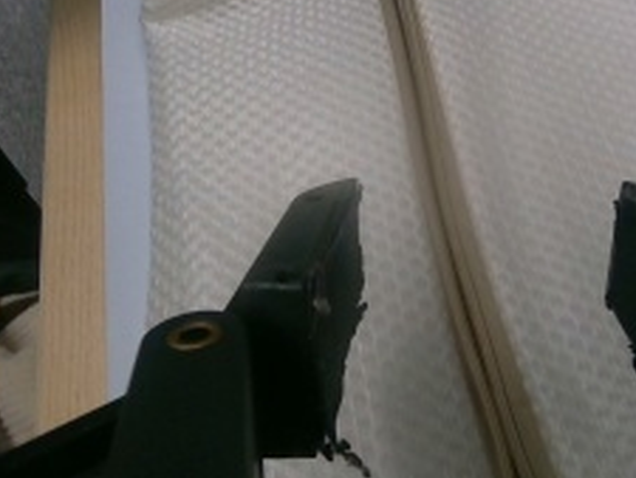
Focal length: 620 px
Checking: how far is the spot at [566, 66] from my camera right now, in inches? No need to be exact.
~6in.

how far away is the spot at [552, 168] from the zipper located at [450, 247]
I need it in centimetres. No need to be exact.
~3cm.

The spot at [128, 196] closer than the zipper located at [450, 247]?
No.

